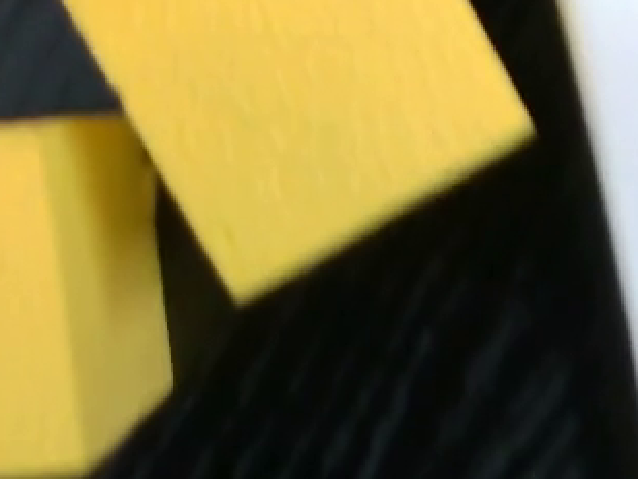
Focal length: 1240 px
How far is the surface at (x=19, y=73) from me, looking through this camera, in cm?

Around 15.7 centimeters

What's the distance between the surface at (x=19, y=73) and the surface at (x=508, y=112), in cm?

Around 7.3 centimeters

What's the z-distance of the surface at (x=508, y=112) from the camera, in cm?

Around 10.8 centimeters

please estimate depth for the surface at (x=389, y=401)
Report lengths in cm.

Around 15.7 centimeters

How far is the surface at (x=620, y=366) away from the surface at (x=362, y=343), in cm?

Around 3.2 centimeters

